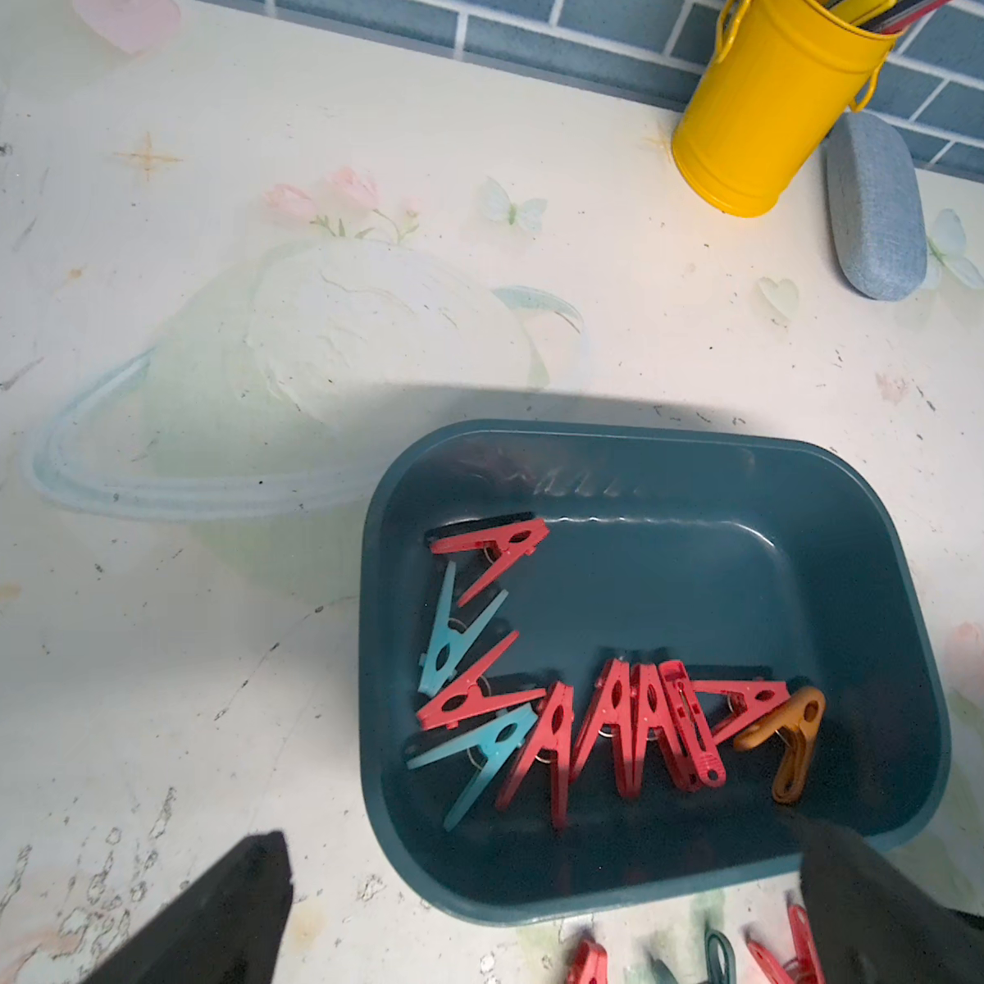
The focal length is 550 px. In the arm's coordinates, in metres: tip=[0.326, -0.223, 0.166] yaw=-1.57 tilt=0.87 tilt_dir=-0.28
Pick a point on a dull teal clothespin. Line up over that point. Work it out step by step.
Dull teal clothespin: pixel (498, 735)
Going straight down, the gripper lands at: (432, 778)
Gap right in the picture ≈ 0.027 m
Gap up in the picture ≈ 0.016 m
Picture right, in the arm's axes = (cos(yaw), sin(yaw)) = (cos(-1.57), sin(-1.57)) = (0.001, -1.000)
Picture up, in the arm's axes = (-sin(yaw), cos(yaw)) = (1.000, 0.001)
Move = gap right × picture right + gap up × picture up = 0.027 × (0.001, -1.000) + 0.016 × (1.000, 0.001) = (0.016, -0.027) m
Target = tip + move = (0.326, -0.223) + (0.016, -0.027) = (0.342, -0.250) m
Distance to move = √(0.016² + (-0.027)²) = 0.031 m
Lined up before moving (within 0.02 m)? 0.031 ≥ 0.02, so no
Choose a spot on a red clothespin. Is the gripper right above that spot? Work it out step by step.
Red clothespin: pixel (509, 541)
Going straight down, the gripper lands at: (432, 778)
Gap right in the picture ≈ 0.028 m
Gap up in the picture ≈ 0.097 m
Picture right, in the arm's axes = (cos(yaw), sin(yaw)) = (cos(-1.57), sin(-1.57)) = (0.001, -1.000)
Picture up, in the arm's axes = (-sin(yaw), cos(yaw)) = (1.000, 0.001)
Move = gap right × picture right + gap up × picture up = 0.028 × (0.001, -1.000) + 0.097 × (1.000, 0.001) = (0.097, -0.028) m
Target = tip + move = (0.326, -0.223) + (0.097, -0.028) = (0.423, -0.251) m
Distance to move = √(0.097² + (-0.028)²) = 0.101 m
Lined up (within 0.02 m)? 0.101 ≥ 0.02, so no
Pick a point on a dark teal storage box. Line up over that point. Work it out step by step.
Dark teal storage box: pixel (717, 555)
Going straight down, the gripper lands at: (432, 778)
Gap right in the picture ≈ 0.147 m
Gap up in the picture ≈ 0.103 m
Picture right, in the arm's axes = (cos(yaw), sin(yaw)) = (cos(-1.57), sin(-1.57)) = (0.001, -1.000)
Picture up, in the arm's axes = (-sin(yaw), cos(yaw)) = (1.000, 0.001)
Move = gap right × picture right + gap up × picture up = 0.147 × (0.001, -1.000) + 0.103 × (1.000, 0.001) = (0.103, -0.147) m
Target = tip + move = (0.326, -0.223) + (0.103, -0.147) = (0.429, -0.370) m
Distance to move = √(0.103² + (-0.147)²) = 0.179 m
Lined up before moving (within 0.02 m)? 0.179 ≥ 0.02, so no
